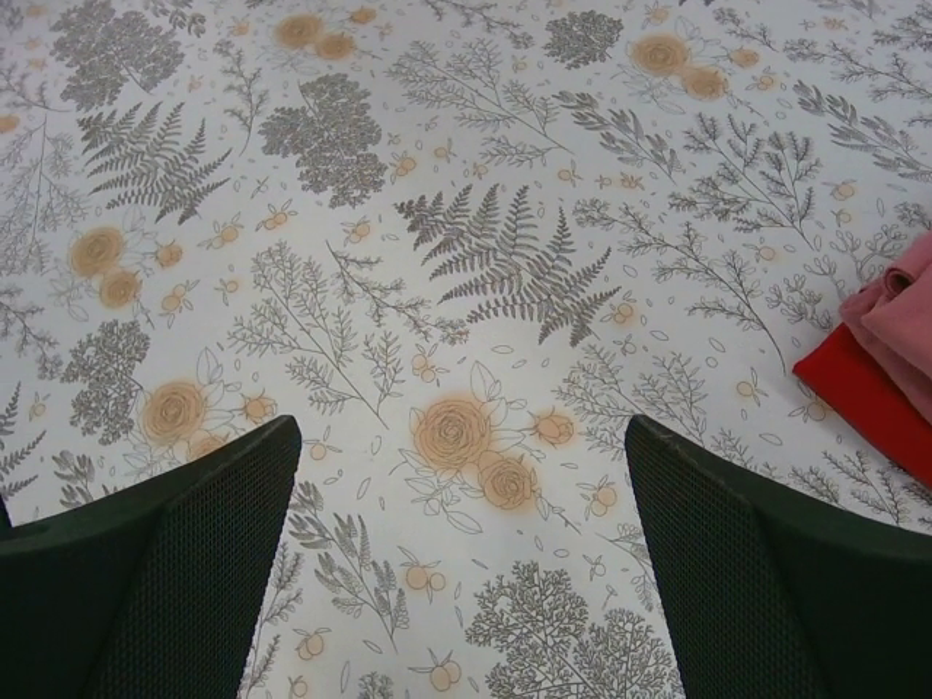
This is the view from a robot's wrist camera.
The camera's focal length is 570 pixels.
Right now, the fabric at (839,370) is 23.5 centimeters from the gripper tips.
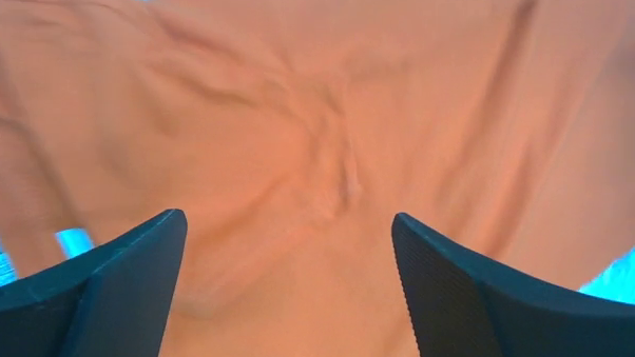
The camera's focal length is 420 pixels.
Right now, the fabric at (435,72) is 19.9 centimeters from the gripper tips.
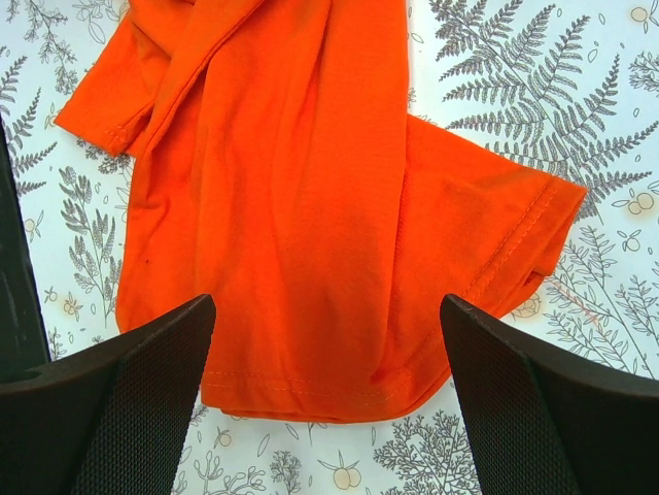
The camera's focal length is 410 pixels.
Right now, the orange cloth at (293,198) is 8.7 centimeters from the gripper tips.
